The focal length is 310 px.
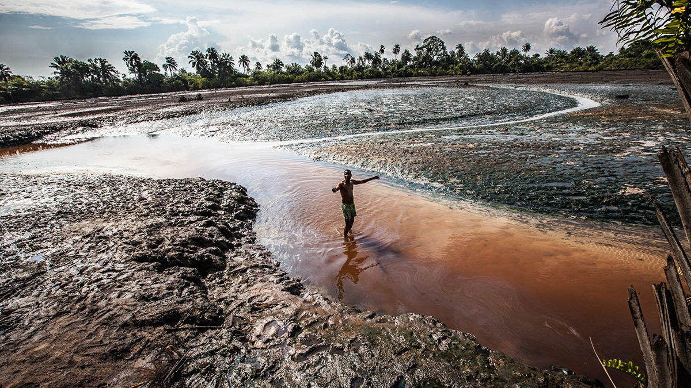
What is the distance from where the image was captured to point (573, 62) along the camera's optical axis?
73250 mm

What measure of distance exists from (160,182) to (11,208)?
134 inches

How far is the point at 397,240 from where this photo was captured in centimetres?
668

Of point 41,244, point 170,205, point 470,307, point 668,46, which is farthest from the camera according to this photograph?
point 170,205

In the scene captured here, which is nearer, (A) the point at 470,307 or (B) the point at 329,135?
(A) the point at 470,307

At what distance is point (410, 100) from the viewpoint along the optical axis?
1141 inches

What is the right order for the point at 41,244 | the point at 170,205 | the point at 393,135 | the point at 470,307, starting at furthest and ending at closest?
the point at 393,135 → the point at 170,205 → the point at 41,244 → the point at 470,307

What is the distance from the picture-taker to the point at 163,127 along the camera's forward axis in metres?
22.5

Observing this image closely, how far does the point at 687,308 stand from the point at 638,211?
6.88 m

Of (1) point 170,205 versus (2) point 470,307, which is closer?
(2) point 470,307

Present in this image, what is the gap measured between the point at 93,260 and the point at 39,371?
2540mm

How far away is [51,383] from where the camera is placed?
307 centimetres

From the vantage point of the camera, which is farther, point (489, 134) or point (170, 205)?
point (489, 134)

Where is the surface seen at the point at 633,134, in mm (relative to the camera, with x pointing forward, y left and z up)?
(12586, -11879, 2468)

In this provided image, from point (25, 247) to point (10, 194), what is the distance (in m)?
5.01

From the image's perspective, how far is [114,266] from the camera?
5.09 m

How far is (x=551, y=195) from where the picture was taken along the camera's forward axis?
25.8 ft

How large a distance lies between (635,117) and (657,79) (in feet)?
99.4

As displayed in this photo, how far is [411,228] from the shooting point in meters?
7.10

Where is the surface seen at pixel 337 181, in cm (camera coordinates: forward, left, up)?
(1053, 27, 44)

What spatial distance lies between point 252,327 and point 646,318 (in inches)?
207

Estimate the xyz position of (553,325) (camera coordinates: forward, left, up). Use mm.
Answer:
(4148, -2828, -1784)

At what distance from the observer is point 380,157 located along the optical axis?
12.1 meters
